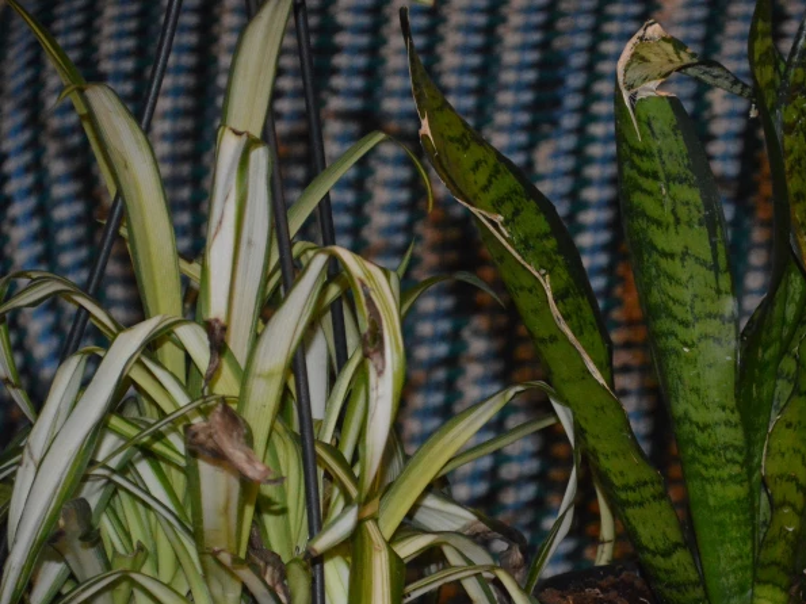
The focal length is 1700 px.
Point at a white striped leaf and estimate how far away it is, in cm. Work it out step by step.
Pixel: (142, 211)
Edges: (107, 87), (183, 377)
Size in the image = sqrt((183 - 107)^2 + (377 - 87)^2) = 300 px
Actual size: about 12.1 cm
Depth = focal length * actual size / size in the image = 1700 * 12.1 / 300 = 68.6 cm
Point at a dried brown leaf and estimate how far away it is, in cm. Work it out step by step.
Pixel: (228, 443)
Edges: (199, 421), (275, 482)
Size in the image = sqrt((275 - 199)^2 + (482 - 421)^2) = 97 px
Actual size: about 3.4 cm
Depth = focal length * actual size / size in the image = 1700 * 3.4 / 97 = 59.6 cm
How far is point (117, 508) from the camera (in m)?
0.751
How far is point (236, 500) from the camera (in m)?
0.648
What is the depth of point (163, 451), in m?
0.702
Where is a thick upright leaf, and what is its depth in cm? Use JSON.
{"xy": [560, 332], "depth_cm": 68.4}
